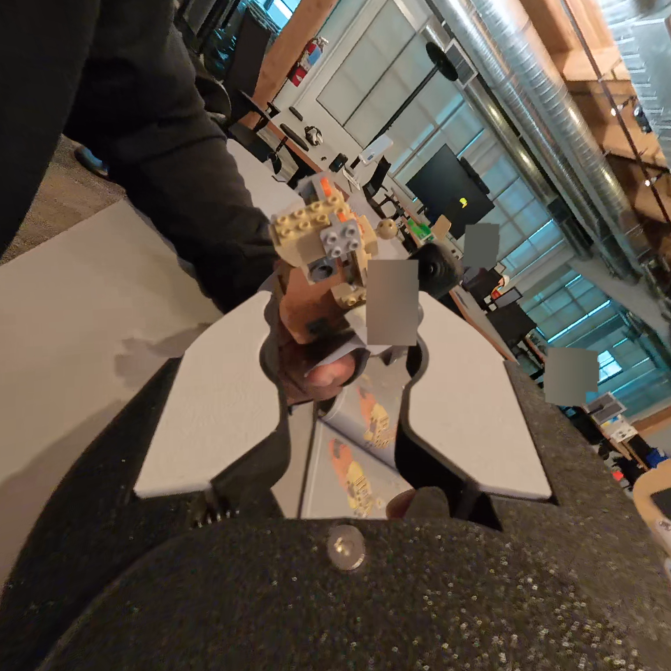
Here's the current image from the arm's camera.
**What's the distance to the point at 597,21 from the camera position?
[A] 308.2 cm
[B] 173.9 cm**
A

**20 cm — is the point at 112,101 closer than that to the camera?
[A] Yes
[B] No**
B

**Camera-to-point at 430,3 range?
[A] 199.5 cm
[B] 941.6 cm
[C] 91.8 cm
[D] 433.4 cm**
D

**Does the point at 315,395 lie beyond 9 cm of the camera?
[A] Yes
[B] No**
A

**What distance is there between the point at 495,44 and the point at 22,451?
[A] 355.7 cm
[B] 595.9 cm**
B

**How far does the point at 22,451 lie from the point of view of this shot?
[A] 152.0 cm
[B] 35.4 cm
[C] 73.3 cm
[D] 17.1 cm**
D

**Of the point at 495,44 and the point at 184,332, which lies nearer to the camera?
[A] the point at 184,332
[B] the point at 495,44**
A

